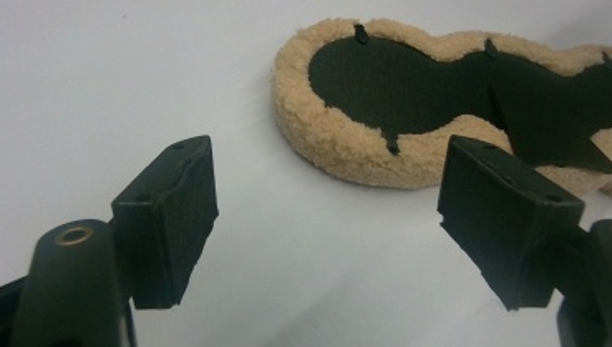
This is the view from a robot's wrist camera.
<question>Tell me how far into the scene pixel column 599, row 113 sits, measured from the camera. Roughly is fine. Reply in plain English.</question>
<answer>In this image, the depth of pixel column 599, row 113 is roughly 22 cm.</answer>
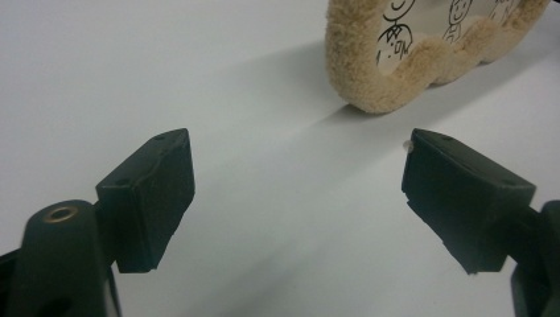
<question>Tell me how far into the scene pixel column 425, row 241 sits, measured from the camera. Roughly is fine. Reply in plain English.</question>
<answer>In this image, the depth of pixel column 425, row 241 is roughly 16 cm.</answer>
